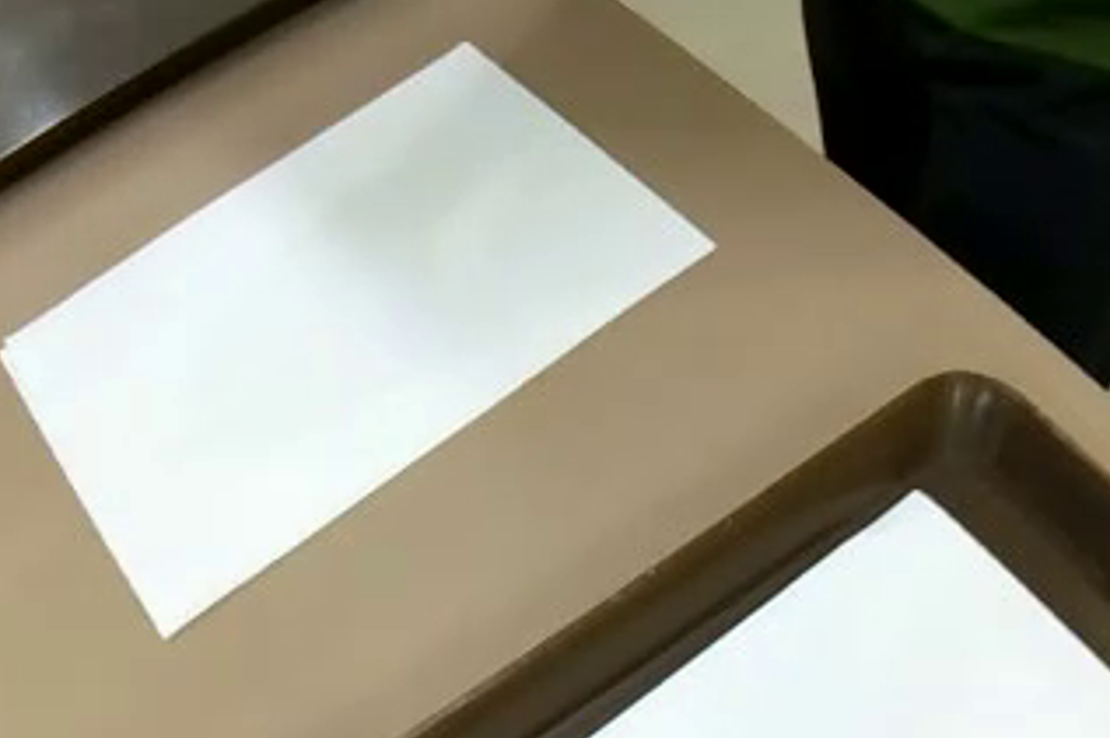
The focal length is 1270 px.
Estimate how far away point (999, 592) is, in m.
0.441
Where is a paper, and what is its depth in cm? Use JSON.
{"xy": [362, 295], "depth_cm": 58.4}
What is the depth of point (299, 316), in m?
0.585
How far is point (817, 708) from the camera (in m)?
0.433
